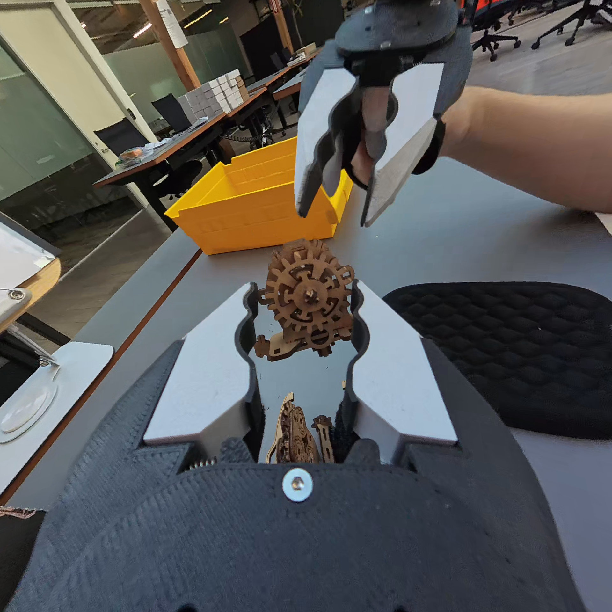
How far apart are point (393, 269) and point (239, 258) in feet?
0.902

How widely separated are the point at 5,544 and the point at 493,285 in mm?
451

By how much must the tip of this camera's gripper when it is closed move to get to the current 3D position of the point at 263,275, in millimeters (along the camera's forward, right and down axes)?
(248, -66, -34)

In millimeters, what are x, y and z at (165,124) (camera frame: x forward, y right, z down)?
(4764, -2605, -3362)

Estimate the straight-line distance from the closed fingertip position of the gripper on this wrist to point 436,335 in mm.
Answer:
138

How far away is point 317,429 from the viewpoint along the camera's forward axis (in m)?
0.207

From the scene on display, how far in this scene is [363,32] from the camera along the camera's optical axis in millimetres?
161

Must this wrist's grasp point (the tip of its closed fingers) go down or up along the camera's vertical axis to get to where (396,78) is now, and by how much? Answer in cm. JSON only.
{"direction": "up", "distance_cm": 11.6}

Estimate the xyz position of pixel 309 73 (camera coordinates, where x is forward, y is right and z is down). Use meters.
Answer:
(0.169, 0.002, -0.153)

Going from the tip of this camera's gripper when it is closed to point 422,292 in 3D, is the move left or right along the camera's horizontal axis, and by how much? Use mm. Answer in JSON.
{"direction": "right", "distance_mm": 116}

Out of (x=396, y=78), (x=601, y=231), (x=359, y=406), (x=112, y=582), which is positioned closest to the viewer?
(x=112, y=582)

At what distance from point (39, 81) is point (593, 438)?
5365 mm

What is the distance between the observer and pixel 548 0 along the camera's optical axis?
11.943 feet

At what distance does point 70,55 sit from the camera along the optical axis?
3493mm

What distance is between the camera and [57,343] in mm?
1603

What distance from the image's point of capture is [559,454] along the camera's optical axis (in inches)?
6.28

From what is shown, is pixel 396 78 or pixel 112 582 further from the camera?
pixel 396 78

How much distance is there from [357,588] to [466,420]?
0.147ft

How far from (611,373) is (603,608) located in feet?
0.396

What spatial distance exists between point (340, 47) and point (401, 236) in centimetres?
23.0

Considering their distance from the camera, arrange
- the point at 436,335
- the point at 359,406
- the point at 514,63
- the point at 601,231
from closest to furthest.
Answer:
the point at 359,406 < the point at 436,335 < the point at 601,231 < the point at 514,63

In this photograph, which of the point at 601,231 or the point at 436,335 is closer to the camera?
the point at 436,335

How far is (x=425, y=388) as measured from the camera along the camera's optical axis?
7.4 cm

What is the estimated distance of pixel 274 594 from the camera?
3.8cm

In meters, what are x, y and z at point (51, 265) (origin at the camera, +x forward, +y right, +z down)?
(0.329, -0.325, -0.052)

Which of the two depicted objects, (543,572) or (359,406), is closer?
(543,572)

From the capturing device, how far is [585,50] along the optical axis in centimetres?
246.7
